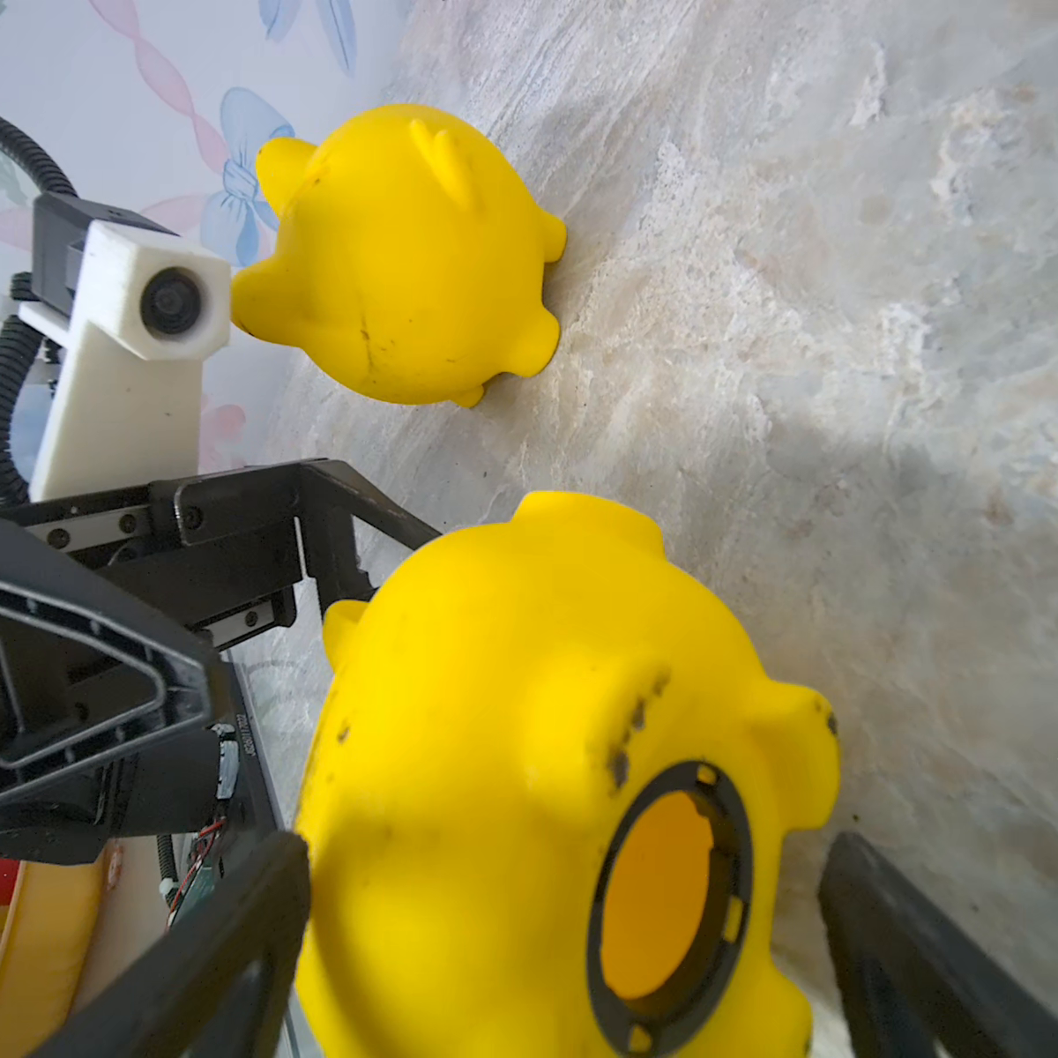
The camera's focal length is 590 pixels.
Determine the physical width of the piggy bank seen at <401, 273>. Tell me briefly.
Maybe 9.7 cm.
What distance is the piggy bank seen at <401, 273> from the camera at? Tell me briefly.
About 21.4 cm from the camera.
